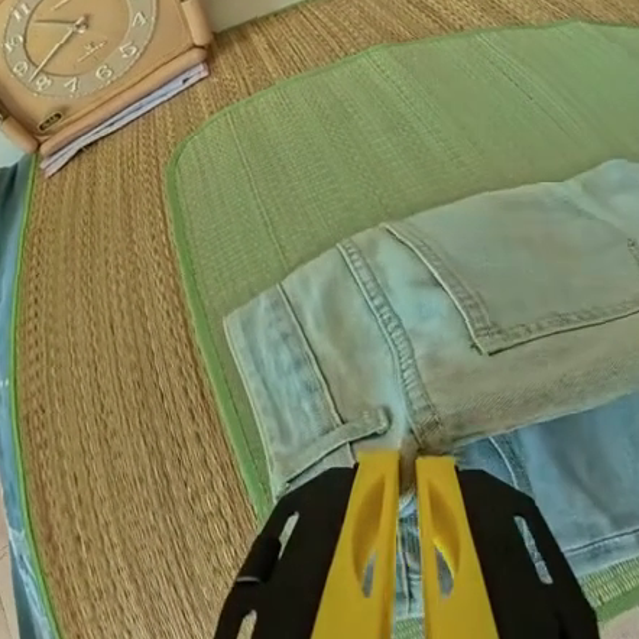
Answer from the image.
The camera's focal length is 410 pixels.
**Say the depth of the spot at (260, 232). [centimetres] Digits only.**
47.5

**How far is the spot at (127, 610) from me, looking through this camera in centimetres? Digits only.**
31.7

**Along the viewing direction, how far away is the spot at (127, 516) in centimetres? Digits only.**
36.3

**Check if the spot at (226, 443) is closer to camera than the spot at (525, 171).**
yes

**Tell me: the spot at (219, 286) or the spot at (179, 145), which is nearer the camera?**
spot at (219, 286)

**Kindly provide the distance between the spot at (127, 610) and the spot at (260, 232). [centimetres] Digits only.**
42.1

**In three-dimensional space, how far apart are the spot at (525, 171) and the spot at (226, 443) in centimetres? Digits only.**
43.5

